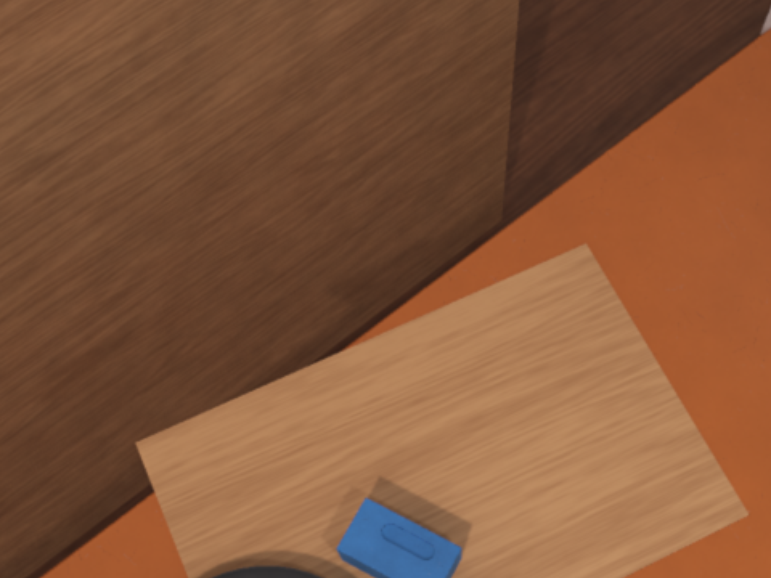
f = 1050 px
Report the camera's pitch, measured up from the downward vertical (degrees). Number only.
26
